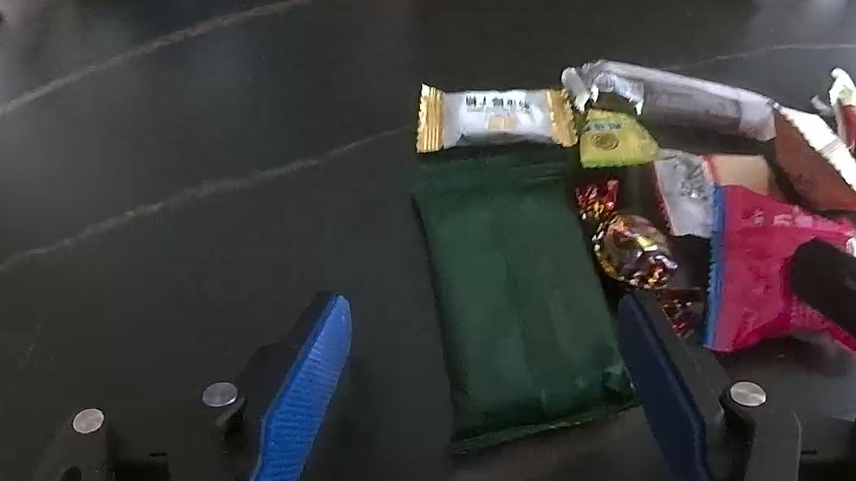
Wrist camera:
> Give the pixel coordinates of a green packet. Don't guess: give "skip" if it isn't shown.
x=515, y=300
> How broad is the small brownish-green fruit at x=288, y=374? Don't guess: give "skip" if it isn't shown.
skip
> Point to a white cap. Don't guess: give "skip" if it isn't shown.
skip
